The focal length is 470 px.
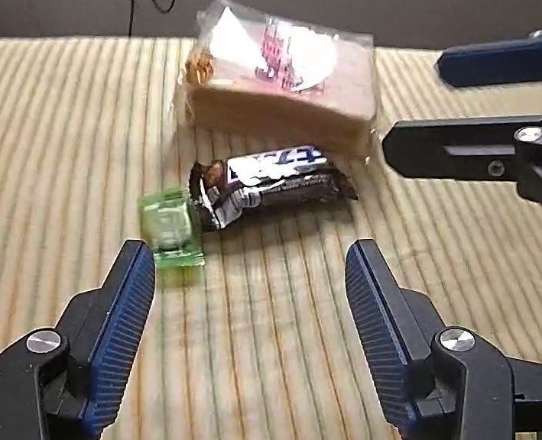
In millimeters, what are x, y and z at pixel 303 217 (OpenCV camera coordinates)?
(17, -1, 237)

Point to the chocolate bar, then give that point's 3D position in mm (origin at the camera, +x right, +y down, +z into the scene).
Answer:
[271, 184], at (0, -17, 222)

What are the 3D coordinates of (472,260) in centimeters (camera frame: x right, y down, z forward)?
(10.7, 2.5, 23.6)

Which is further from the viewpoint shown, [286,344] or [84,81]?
[84,81]

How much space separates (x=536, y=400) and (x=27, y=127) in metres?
0.271

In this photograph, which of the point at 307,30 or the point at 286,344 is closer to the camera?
the point at 286,344

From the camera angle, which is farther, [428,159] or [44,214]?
[44,214]

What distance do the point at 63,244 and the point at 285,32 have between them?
183 millimetres

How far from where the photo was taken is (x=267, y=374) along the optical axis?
184 mm

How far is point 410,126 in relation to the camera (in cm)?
13.5

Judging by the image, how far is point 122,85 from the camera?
0.279m

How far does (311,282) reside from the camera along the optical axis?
0.706 feet

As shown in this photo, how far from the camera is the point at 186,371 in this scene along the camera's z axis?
0.179 m

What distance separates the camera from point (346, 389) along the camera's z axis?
18.4 cm

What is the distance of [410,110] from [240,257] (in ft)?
0.553

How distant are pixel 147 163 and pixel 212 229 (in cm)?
5.5

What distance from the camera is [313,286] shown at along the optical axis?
0.701 feet

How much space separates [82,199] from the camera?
222 mm
